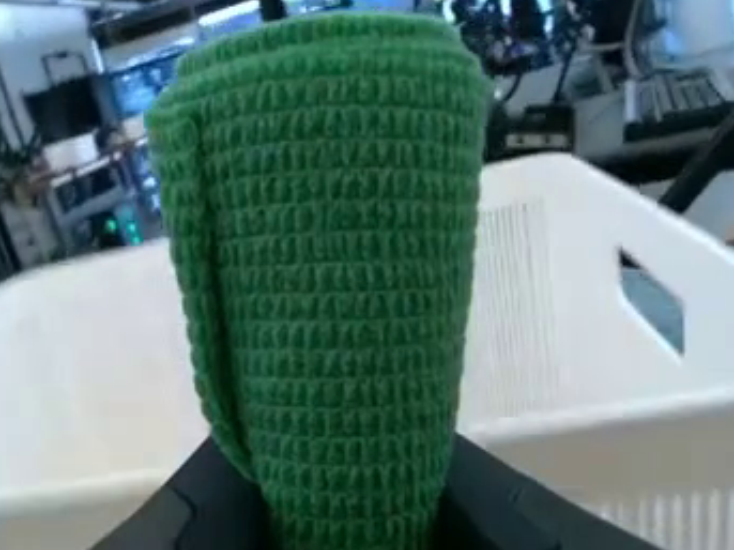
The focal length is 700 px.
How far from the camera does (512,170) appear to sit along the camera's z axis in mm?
431

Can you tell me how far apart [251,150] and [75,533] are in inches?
5.83

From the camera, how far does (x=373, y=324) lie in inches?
2.85

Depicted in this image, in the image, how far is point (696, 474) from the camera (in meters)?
0.168

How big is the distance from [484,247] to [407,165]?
1.229 ft

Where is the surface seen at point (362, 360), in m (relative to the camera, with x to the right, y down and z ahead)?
(-0.001, 0.009, 0.073)

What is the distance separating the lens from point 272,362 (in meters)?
0.074

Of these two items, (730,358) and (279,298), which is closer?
(279,298)

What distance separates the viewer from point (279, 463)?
0.244ft

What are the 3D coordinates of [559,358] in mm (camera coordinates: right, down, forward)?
(110, 49, 429)

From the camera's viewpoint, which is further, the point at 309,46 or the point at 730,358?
the point at 730,358

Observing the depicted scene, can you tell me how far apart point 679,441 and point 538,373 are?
28.2 cm

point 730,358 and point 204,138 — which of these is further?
point 730,358

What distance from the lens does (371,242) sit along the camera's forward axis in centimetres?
7.1

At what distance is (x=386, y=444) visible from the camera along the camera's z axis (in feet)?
0.243

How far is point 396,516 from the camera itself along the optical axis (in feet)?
0.247

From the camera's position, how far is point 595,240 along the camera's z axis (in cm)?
35.5

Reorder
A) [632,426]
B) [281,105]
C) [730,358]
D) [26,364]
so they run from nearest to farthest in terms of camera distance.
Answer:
[281,105], [632,426], [730,358], [26,364]

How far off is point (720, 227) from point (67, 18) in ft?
16.926

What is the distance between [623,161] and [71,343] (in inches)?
33.41

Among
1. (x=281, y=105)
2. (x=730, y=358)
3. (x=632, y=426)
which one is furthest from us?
(x=730, y=358)

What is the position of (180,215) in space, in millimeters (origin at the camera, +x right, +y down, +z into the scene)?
(-20, -7, 73)

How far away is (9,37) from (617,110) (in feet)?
15.784
